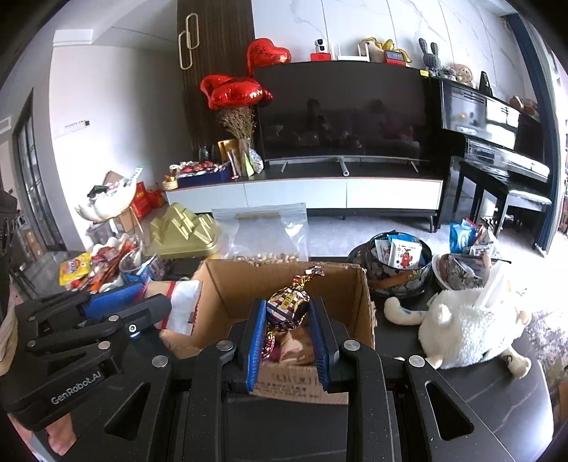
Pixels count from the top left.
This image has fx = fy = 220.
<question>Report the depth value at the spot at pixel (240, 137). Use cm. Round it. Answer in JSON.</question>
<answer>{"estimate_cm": 138}</answer>
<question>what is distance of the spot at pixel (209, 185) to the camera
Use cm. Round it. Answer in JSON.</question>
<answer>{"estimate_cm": 135}</answer>
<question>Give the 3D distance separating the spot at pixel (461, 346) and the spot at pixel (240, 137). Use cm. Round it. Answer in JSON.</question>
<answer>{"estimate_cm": 159}</answer>
